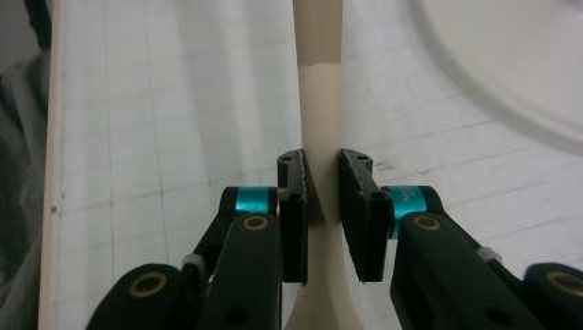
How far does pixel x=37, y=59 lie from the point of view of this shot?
About 297 millimeters.
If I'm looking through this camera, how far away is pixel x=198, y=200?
About 144 millimeters.
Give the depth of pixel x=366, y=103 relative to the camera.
About 168 millimeters.
